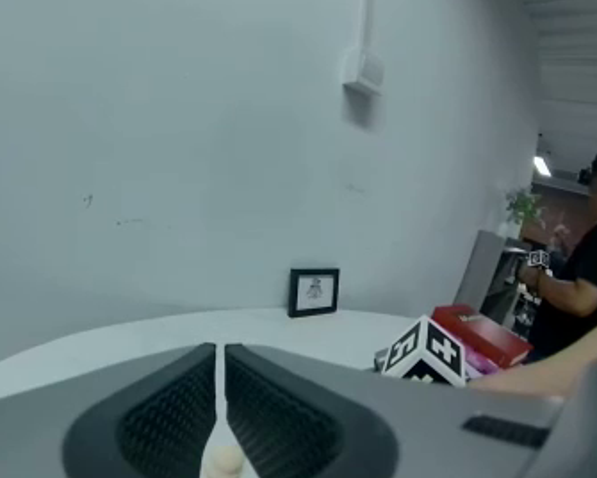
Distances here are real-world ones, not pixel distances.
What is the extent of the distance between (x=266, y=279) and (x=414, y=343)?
0.388m

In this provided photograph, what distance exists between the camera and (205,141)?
0.442 metres

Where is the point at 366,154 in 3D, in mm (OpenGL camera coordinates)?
(176, 208, -681)

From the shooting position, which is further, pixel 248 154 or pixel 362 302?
pixel 362 302

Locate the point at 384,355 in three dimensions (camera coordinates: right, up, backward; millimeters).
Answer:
(108, -140, -330)

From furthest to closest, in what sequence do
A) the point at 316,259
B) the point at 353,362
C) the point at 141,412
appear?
the point at 316,259 → the point at 353,362 → the point at 141,412

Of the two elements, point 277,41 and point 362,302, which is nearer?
point 277,41

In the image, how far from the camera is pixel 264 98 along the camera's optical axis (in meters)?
0.483

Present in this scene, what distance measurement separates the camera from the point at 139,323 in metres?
0.430

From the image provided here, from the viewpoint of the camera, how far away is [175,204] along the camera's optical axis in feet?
1.461

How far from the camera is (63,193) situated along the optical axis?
1.052ft

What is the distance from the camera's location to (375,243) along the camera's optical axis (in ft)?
2.639

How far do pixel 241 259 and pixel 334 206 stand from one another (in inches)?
10.25

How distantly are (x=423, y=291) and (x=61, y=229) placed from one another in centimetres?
118.8

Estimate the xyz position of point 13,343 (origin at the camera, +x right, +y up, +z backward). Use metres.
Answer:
(-0.528, -0.228, -0.317)

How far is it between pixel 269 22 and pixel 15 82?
477 millimetres

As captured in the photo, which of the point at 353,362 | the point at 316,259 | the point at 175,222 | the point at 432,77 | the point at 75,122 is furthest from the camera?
the point at 432,77

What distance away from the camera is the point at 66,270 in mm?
357

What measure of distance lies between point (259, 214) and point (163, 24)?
40.6 cm

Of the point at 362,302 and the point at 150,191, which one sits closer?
the point at 150,191

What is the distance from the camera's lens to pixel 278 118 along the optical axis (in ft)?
1.682

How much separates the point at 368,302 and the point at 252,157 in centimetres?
60.1

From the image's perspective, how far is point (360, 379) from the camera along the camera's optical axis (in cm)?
8.3
